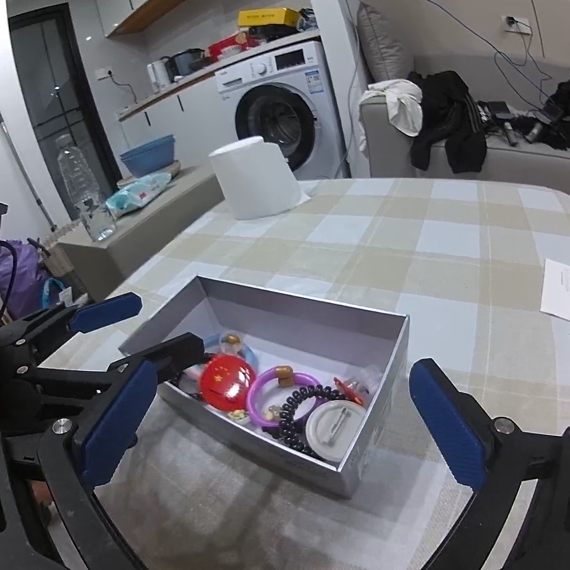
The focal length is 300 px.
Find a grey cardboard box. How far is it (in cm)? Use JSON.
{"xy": [326, 340], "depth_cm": 21.5}
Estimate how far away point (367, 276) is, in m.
0.300
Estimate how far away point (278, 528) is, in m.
0.130
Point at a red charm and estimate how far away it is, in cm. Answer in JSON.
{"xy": [228, 378], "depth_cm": 20.6}
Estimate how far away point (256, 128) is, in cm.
144.9
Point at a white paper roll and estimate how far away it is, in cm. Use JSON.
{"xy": [257, 183], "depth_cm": 46.3}
